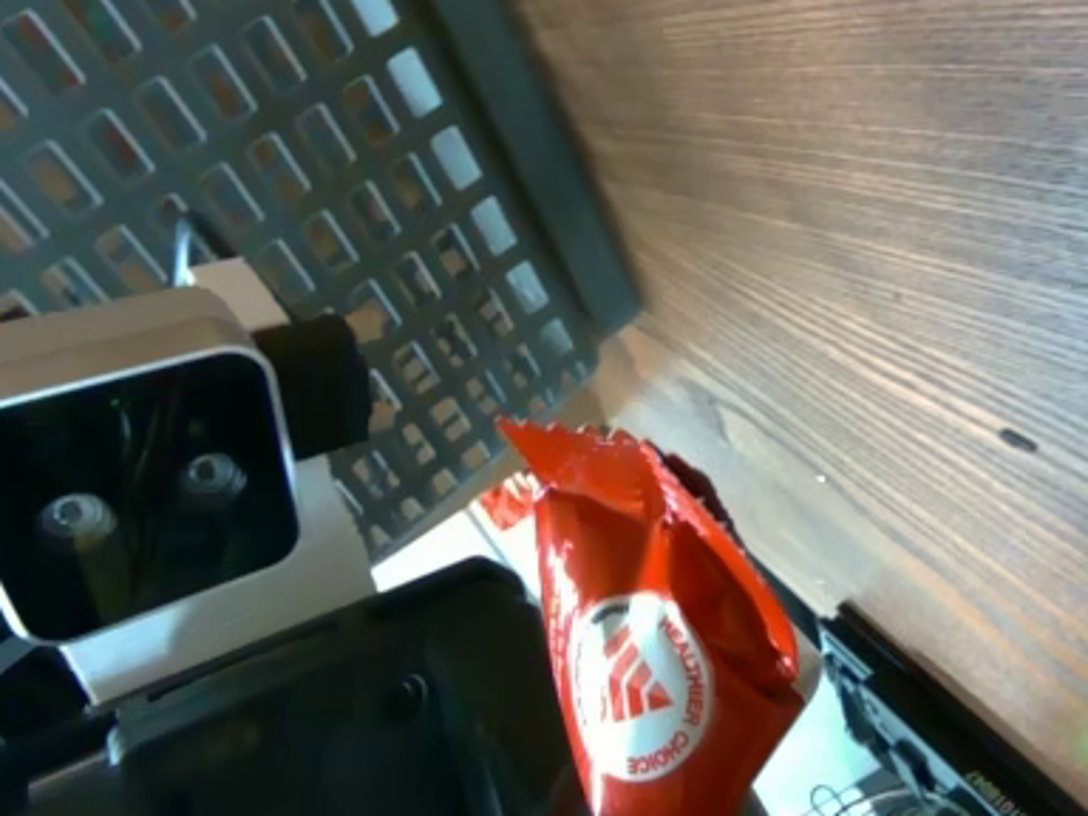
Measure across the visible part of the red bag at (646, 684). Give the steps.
Real span: about 2.0 cm
Opposite edges: (562, 701), (803, 654)
Span in pixels = sqrt((803 - 562)^2 + (701 - 654)^2) = 246 px
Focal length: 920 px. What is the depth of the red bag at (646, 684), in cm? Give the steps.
Depth = focal length * real span / span in pixels = 920 * 2.0 / 246 = 7.5 cm
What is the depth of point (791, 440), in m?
0.417
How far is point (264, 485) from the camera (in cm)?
14.1
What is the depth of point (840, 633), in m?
0.499
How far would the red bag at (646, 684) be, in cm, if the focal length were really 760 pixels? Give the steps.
Depth = focal length * real span / span in pixels = 760 * 2.0 / 246 = 6.2 cm
